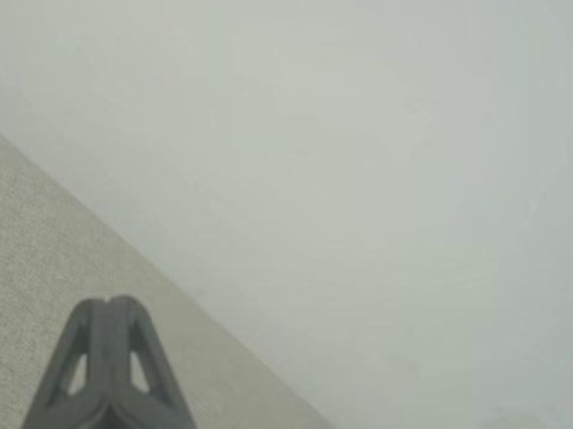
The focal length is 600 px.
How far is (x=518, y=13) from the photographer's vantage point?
2.063ft

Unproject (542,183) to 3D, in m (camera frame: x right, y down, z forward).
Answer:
(0.260, -0.030, 0.714)

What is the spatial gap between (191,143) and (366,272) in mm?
256

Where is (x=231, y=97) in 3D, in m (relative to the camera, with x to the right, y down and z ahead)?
(-0.056, -0.116, 0.606)

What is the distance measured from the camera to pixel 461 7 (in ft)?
2.017

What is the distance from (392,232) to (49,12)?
1.399 feet

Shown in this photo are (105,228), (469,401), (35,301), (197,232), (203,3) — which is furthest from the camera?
(469,401)

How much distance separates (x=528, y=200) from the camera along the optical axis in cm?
71.9

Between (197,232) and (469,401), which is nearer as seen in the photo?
(197,232)

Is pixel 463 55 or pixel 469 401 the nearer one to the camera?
pixel 463 55

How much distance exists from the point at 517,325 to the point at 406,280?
6.30 inches

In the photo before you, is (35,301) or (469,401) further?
(469,401)

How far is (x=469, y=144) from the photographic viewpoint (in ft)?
2.221

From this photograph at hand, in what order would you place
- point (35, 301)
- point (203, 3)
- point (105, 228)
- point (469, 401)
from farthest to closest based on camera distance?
point (469, 401) → point (203, 3) → point (105, 228) → point (35, 301)

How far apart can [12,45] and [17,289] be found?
1.152 feet

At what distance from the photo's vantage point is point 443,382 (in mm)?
821

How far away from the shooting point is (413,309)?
29.94 inches

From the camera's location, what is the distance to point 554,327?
31.79 inches

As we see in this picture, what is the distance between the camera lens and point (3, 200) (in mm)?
331

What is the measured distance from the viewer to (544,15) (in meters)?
0.634

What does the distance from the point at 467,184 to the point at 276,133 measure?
21.4cm

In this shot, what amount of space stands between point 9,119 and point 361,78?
34.9cm

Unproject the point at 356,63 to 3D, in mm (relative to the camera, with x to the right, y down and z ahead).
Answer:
(62, -143, 616)
